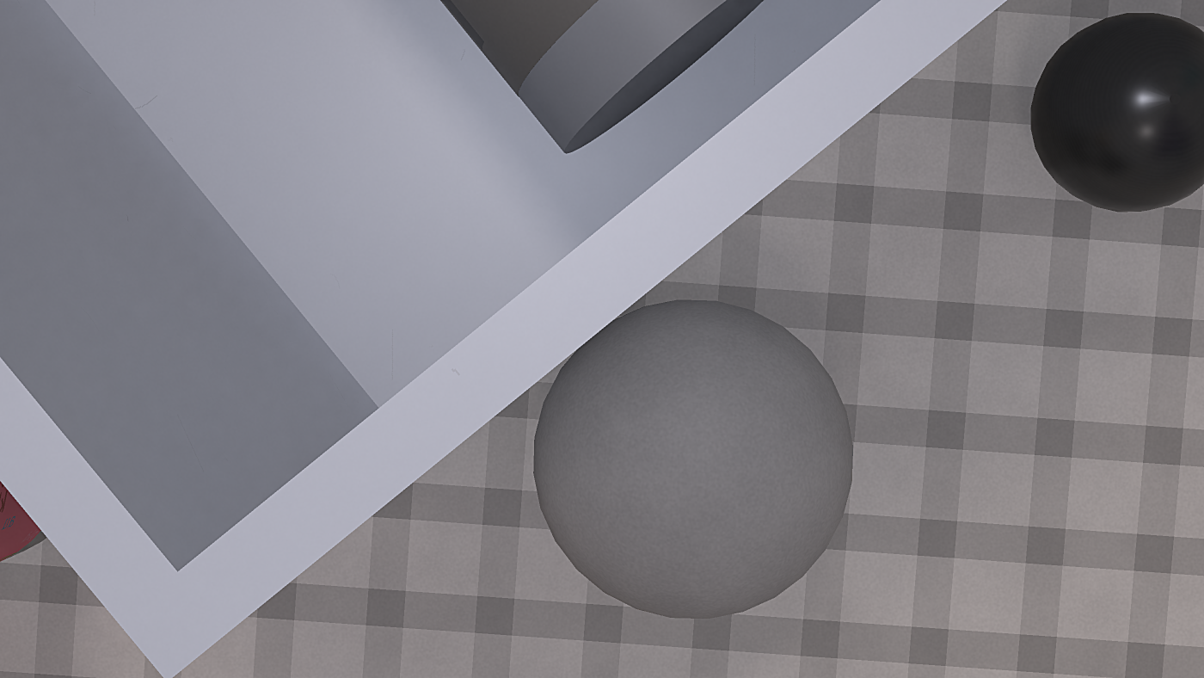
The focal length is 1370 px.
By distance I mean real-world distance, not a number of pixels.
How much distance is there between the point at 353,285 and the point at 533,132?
5.5 centimetres

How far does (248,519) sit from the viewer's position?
0.498 feet

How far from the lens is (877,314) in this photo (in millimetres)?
322

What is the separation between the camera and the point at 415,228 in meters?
0.317

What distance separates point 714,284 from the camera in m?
0.321

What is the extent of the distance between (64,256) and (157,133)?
0.129 m

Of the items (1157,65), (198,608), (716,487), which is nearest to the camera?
(198,608)

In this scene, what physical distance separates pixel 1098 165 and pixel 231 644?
22.2 cm

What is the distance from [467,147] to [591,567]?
0.104 m

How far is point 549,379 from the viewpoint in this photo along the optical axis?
1.055 ft

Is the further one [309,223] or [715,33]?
[309,223]

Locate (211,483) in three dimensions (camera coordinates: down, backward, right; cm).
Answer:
(1.9, -18.2, -5.2)

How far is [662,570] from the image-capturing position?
26.3cm

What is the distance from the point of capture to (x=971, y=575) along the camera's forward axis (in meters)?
0.324

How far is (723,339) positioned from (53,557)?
0.557 feet

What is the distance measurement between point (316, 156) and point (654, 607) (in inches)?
5.10

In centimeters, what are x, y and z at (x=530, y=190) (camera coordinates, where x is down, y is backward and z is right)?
(-3.4, -31.7, -1.7)

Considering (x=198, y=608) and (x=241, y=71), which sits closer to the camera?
(x=198, y=608)

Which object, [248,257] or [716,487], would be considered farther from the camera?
[248,257]

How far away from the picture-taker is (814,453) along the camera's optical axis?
10.39 inches

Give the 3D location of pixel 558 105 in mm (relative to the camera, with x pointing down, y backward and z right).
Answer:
(-46, -270, -9)

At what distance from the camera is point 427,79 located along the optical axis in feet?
1.038

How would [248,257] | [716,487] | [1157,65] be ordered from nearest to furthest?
[716,487] → [1157,65] → [248,257]
